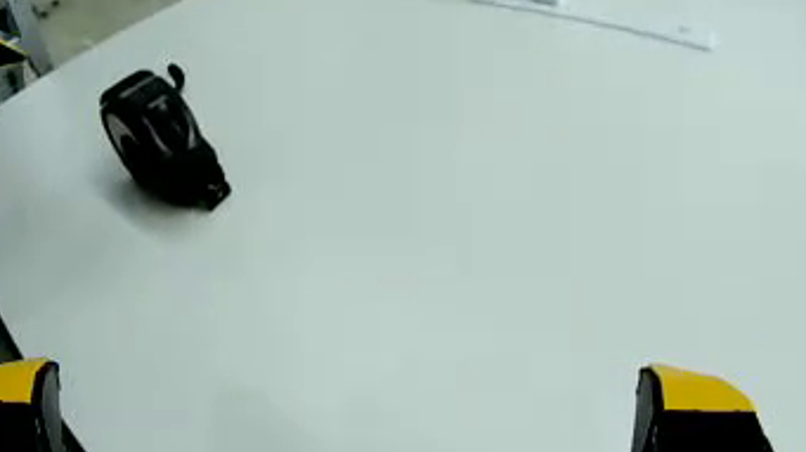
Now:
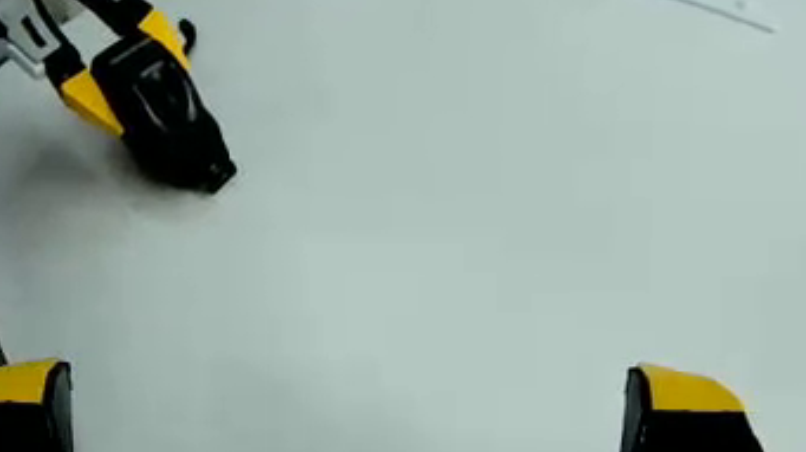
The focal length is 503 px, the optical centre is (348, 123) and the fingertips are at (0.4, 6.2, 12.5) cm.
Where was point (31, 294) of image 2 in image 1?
[47, 303]
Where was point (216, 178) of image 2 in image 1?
[213, 196]
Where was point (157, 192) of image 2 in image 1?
[158, 211]
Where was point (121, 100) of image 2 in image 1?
[131, 128]
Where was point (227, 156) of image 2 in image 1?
[223, 178]
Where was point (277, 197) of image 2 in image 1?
[268, 215]
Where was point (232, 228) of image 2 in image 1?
[230, 247]
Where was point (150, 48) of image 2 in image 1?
[154, 84]
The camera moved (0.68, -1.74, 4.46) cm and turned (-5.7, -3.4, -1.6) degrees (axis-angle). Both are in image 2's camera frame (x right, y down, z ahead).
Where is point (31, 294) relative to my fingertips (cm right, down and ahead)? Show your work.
Same point in image 1: (47, 303)
Lens distortion: significant, but it mostly cancels in the depth
With the camera's turn undone = (47, 303) rotated by (5.7, 3.4, 1.6) degrees = (90, 236)
Shift in x = 90 - 31 = 59 px
Pixels from centre = 90 - 348 = -258 px
Depth = (focal length · move right - pixels from centre · move ahead) / shift = (503 · 0.68 - (-258) · 4.46) / 59 = (342.04 - (-1150.68)) / 59 = 1492.72 / 59 = 25.3 cm
Right of the camera ≈ -19.5 cm
Down from the camera ≈ 10.6 cm
Offset = (right, down, depth) - fingertips = (-19.5, 10.6, 25.3) - (0.4, 6.2, 12.5) = (-19.9, 4.4, 12.8) cm
Between the fingers? no
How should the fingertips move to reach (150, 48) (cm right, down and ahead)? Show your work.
Same point in image 1: (154, 84)
Lens distortion: small
With the camera's turn undone = (154, 84) rotated by (5.7, 3.4, 1.6) degrees = (187, 29)
Shift in x = 187 - 150 = 37 px
Pixels from centre = 187 - 348 = -161 px
Depth = (focal length · move right - pixels from centre · move ahead) / shift = (503 · 0.68 - (-161) · 4.46) / 37 = (342.04 - (-718.06)) / 37 = 1060.1 / 37 = 28.7 cm
Right of the camera ≈ -12.0 cm
Down from the camera ≈ -4.5 cm
Offset = (right, down, depth) - fingertips = (-12.0, -4.5, 28.7) - (0.4, 6.2, 12.5) = (-12.4, -10.7, 16.2) cm
Between the fingers? no
